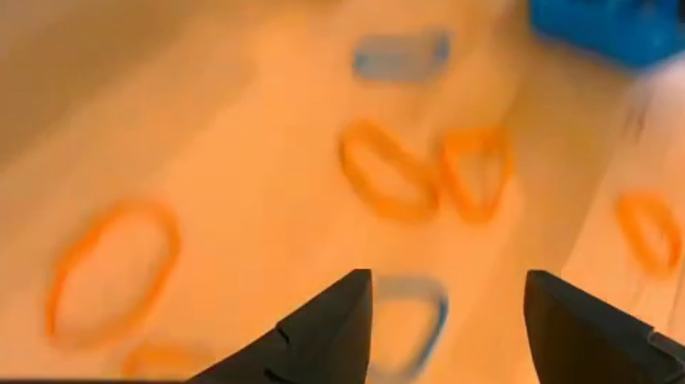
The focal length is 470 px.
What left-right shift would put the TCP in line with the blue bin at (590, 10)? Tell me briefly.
About 13.0 centimetres to the right, I think.
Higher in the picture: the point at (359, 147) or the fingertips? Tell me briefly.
In the picture, the point at (359, 147) appears higher than the fingertips.
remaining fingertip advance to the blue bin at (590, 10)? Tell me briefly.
About 28.7 centimetres along the axis.
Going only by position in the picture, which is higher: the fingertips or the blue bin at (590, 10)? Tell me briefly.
In the picture, the blue bin at (590, 10) appears higher than the fingertips.
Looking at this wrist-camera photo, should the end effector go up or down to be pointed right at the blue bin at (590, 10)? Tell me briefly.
Up, in the image.
